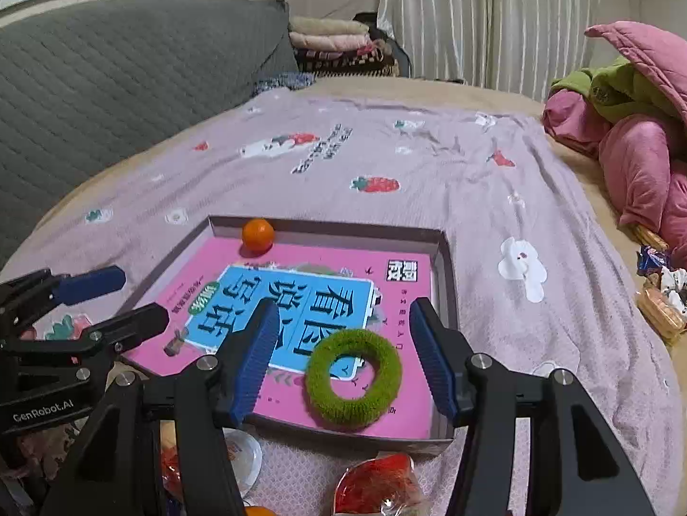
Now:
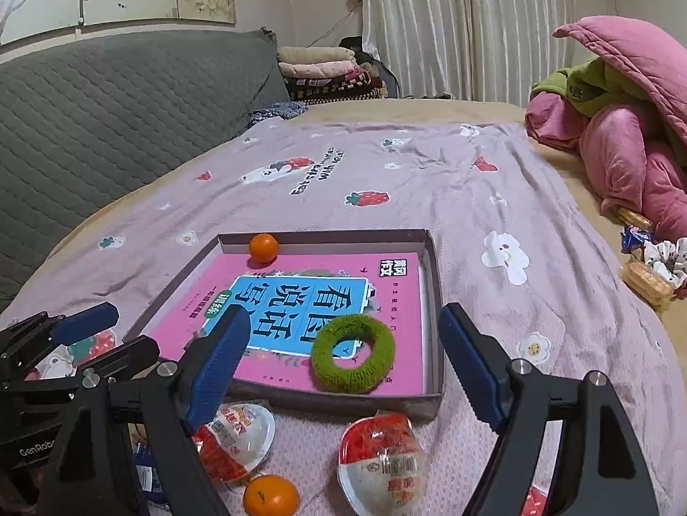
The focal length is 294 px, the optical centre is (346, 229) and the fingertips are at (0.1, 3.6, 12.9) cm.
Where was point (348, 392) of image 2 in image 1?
[346, 426]
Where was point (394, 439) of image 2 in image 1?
[398, 492]
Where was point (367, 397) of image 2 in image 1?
[368, 436]
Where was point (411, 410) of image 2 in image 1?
[415, 449]
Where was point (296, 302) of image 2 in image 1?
[290, 304]
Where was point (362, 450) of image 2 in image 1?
[361, 502]
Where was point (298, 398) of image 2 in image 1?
[289, 427]
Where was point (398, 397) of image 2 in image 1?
[403, 441]
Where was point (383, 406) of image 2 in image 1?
[385, 447]
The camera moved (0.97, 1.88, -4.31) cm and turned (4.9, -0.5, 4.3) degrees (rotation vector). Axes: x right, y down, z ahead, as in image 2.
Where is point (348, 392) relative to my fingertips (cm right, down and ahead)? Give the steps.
Same point in image 1: (346, 426)
Lens distortion: too large to triangulate
Estimated depth ≈ 18.6 cm
Right of the camera ≈ 0.1 cm
Down from the camera ≈ 11.6 cm
From the fingertips = (right, down, depth) - fingertips = (0.1, 11.6, 18.6) - (0.1, 3.6, 12.9) = (0.0, 8.0, 5.7) cm
Between the fingers? no
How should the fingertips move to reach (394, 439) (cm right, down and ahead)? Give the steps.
Same point in image 1: (398, 492)
Lens distortion: too large to triangulate
Estimated depth ≈ 13.3 cm
Right of the camera ≈ 2.7 cm
Down from the camera ≈ 11.8 cm
From the fingertips = (right, down, depth) - fingertips = (2.7, 11.8, 13.3) - (0.1, 3.6, 12.9) = (2.6, 8.2, 0.4) cm
Between the fingers? no
